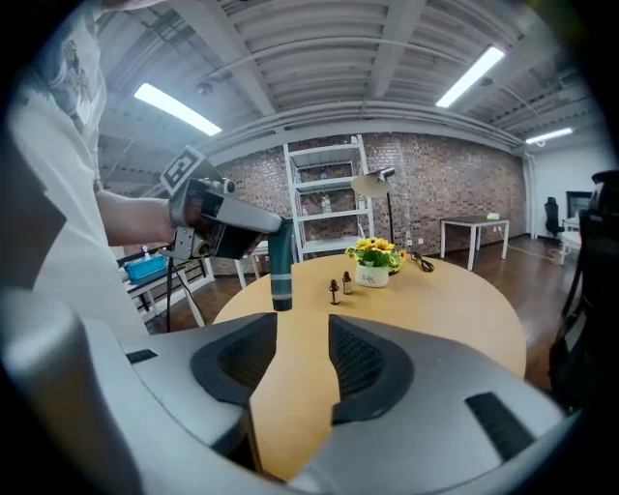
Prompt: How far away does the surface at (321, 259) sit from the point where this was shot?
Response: 930 mm.

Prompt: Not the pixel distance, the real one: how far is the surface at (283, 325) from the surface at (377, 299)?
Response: 302 mm.

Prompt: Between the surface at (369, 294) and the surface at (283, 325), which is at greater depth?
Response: The surface at (369, 294).

